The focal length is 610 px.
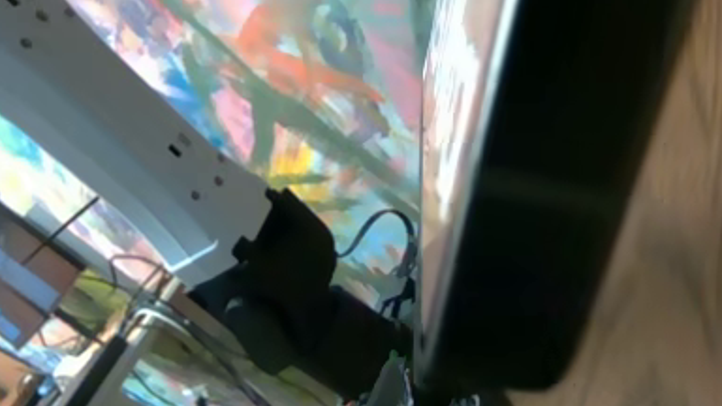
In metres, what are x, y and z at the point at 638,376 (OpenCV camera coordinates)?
(0.134, 0.084, 0.286)

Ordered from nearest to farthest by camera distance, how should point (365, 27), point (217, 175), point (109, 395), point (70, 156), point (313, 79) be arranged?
point (70, 156) < point (217, 175) < point (365, 27) < point (313, 79) < point (109, 395)

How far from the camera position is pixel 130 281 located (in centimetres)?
172.4

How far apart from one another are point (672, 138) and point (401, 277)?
0.225 m

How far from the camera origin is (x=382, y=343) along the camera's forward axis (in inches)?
16.46

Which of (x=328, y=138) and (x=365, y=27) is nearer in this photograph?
(x=365, y=27)

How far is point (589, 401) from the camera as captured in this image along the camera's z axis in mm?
302

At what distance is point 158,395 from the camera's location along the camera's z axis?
2689 mm

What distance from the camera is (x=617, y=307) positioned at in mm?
325

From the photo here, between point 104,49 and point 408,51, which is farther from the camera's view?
point 408,51

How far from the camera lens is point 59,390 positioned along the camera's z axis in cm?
194.6

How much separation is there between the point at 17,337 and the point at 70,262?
112.7cm

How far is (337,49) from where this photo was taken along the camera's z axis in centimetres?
98.3

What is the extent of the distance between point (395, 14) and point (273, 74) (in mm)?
280

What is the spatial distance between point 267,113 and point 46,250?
26.51 inches

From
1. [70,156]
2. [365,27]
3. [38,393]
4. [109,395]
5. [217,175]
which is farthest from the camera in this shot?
[38,393]

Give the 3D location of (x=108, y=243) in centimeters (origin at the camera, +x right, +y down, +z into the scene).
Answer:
(-71.0, 11.2, 180.4)

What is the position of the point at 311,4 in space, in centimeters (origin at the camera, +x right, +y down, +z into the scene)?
(-7.4, -30.6, 93.7)

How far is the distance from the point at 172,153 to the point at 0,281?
1.907 m

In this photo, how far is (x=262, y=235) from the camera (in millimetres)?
372

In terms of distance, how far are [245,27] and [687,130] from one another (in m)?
0.808

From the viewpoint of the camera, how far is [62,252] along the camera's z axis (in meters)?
1.446

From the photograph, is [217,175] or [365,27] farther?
[365,27]
